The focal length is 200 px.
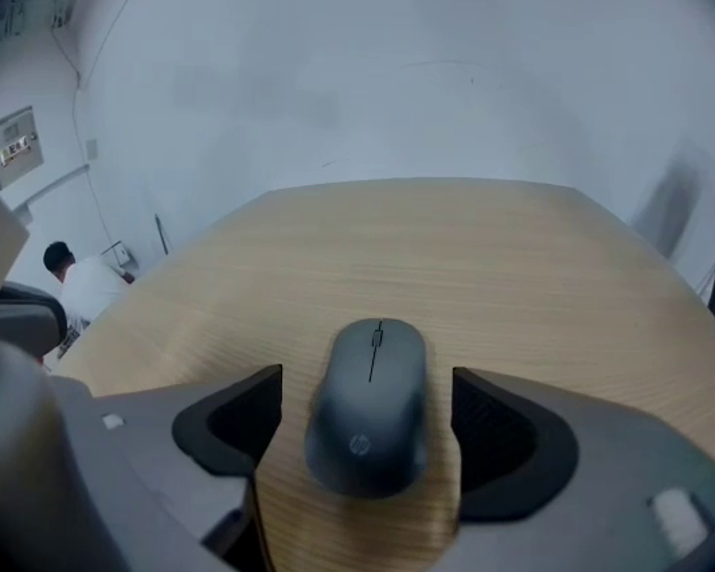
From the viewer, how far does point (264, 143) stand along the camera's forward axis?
0.557m

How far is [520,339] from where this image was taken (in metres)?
0.134

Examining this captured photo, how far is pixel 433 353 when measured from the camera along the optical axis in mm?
143

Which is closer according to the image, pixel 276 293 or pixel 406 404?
pixel 406 404

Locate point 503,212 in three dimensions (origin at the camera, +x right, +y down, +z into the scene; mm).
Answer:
(252, -124, 292)

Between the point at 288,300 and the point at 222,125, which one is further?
the point at 222,125

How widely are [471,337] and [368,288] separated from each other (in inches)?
4.19

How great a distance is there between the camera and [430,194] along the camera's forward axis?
392mm

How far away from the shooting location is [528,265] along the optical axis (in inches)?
7.51

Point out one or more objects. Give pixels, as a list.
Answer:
- computer mouse (371, 403)

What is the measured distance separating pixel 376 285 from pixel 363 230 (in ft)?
0.419

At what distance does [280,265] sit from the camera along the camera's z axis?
0.264m

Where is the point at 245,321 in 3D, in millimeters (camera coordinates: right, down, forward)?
(-115, 38, 195)

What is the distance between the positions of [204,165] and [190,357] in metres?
0.899

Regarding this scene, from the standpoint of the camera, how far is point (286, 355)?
16.1 centimetres

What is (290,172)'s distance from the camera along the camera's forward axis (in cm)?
60.1

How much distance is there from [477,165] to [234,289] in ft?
2.008

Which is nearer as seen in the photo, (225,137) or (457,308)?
(457,308)
